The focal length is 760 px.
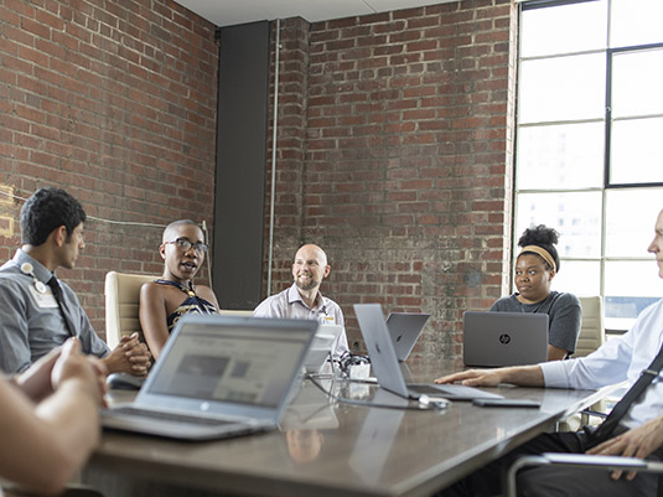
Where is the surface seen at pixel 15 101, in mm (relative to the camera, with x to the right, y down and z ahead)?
(-1788, -834, 4348)

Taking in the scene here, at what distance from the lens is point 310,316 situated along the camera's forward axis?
14.0 feet

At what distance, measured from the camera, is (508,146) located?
17.4 ft

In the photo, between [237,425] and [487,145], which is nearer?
[237,425]

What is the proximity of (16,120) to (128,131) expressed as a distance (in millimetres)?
909

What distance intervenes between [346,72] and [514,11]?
4.28ft

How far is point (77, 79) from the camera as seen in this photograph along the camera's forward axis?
4.76 meters

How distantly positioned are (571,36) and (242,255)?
2866 mm

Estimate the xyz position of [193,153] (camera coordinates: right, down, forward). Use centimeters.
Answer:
(-104, -72, 578)

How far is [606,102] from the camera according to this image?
5163 millimetres

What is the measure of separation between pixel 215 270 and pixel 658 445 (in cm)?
429

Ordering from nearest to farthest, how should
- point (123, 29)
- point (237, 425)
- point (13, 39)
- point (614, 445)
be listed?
point (237, 425)
point (614, 445)
point (13, 39)
point (123, 29)

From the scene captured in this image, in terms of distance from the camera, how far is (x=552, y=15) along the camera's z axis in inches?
213

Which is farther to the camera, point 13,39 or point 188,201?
point 188,201

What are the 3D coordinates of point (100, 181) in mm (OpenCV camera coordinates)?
(-1480, -430, 4926)

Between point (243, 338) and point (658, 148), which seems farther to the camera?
point (658, 148)

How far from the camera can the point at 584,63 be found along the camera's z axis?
527 centimetres

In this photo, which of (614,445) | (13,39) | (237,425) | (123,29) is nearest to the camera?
(237,425)

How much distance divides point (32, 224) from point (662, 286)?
392 cm

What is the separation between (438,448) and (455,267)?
155 inches

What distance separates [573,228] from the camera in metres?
5.20

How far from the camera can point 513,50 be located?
5.40 meters

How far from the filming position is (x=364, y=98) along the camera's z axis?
226 inches
